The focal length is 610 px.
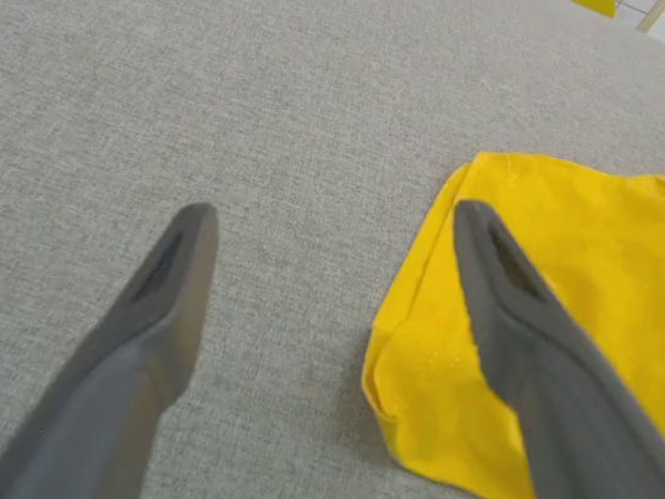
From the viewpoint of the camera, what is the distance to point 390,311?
0.19 m

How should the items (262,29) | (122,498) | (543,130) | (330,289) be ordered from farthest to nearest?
(543,130) → (262,29) → (330,289) → (122,498)

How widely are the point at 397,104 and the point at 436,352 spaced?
0.393 feet

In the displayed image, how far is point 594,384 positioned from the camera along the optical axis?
7.3 centimetres

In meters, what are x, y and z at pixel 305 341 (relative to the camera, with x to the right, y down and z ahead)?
(-0.008, 0.026, 0.175)

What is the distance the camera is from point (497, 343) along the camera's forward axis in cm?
8.5

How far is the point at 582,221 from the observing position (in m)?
0.21

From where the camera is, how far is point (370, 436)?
0.17 m

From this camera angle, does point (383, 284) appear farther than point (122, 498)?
Yes

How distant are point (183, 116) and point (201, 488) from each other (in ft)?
0.39

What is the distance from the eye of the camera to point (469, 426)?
0.17 meters

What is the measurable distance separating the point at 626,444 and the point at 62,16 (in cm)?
22.9

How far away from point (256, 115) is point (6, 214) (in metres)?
0.09

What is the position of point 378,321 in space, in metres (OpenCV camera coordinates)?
(0.014, 0.021, 0.184)

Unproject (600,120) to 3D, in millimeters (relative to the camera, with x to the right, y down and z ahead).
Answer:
(134, -65, 298)

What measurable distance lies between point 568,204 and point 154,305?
172mm

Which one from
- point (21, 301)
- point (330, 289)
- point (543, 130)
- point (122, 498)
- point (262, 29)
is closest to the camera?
point (122, 498)

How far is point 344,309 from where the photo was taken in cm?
18.5

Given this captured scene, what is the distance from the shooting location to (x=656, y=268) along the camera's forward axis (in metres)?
0.19

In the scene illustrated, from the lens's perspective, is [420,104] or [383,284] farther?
[420,104]

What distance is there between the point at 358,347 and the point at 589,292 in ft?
0.24

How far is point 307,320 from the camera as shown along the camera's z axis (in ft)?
0.59

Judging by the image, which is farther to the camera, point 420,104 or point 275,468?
point 420,104
